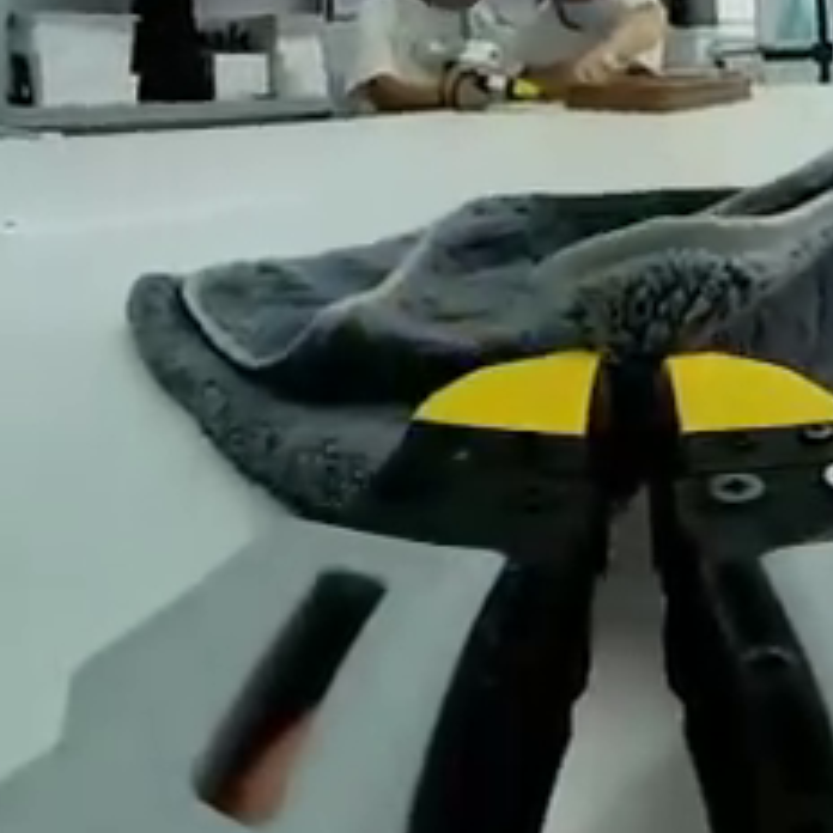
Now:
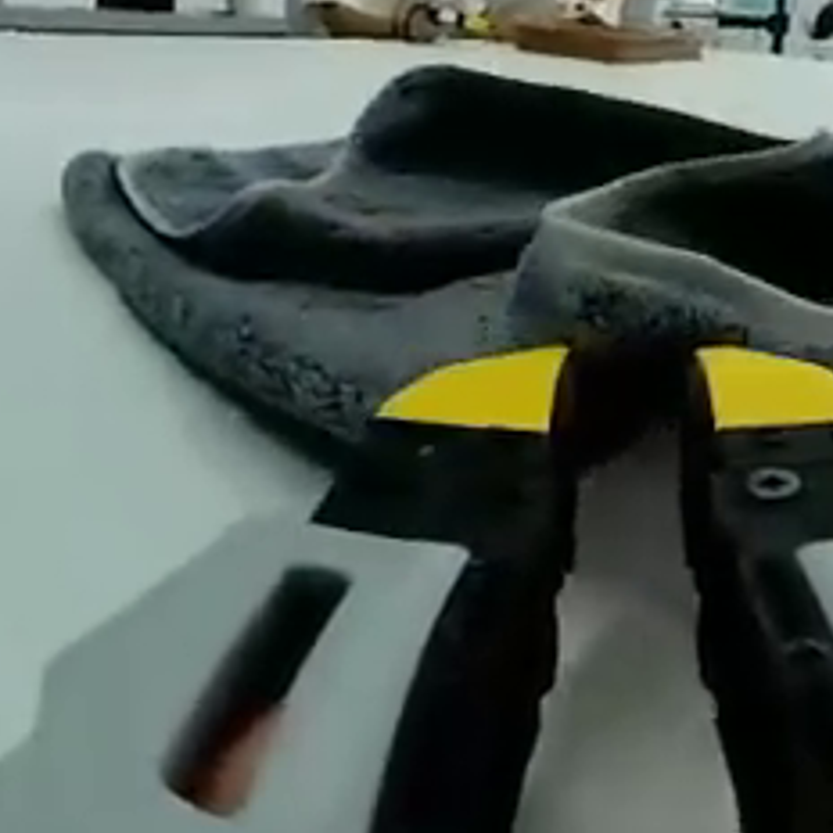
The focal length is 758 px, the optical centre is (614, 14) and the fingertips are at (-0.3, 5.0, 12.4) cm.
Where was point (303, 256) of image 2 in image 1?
[389, 378]
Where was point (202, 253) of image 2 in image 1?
[285, 382]
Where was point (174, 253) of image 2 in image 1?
[255, 384]
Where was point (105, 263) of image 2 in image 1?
[182, 395]
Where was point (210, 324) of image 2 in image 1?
[295, 450]
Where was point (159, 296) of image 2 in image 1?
[243, 429]
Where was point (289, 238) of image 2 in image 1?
[372, 360]
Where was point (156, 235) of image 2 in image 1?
[233, 365]
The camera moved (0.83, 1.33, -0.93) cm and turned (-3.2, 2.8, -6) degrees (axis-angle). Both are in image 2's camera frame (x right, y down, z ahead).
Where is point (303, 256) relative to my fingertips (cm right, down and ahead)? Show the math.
Same point in image 1: (389, 378)
Lens distortion: too large to triangulate
Depth ≈ 22.2 cm
Right of the camera ≈ -10.1 cm
Down from the camera ≈ 7.8 cm
Offset = (right, down, depth) - fingertips = (-10.1, 7.8, 22.2) - (-0.3, 5.0, 12.4) = (-9.8, 2.8, 9.8) cm
If I closed now, would that point be between the fingertips? no
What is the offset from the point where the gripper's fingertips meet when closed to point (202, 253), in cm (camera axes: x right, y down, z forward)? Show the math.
Same point in image 1: (285, 382)
Lens distortion: too large to triangulate
Depth ≈ 22.2 cm
Right of the camera ≈ -14.0 cm
Down from the camera ≈ 8.1 cm
Offset = (right, down, depth) - fingertips = (-14.0, 8.1, 22.2) - (-0.3, 5.0, 12.4) = (-13.7, 3.1, 9.8) cm
If I closed now, would that point be between the fingertips? no
